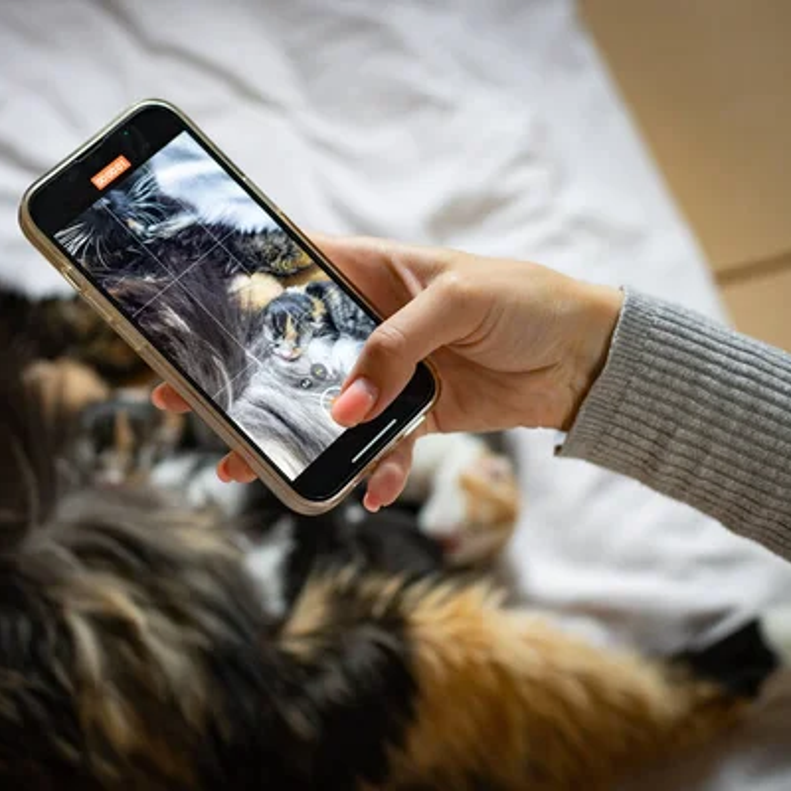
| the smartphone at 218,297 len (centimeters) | 14.0 |
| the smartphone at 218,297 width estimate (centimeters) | 6.4 |
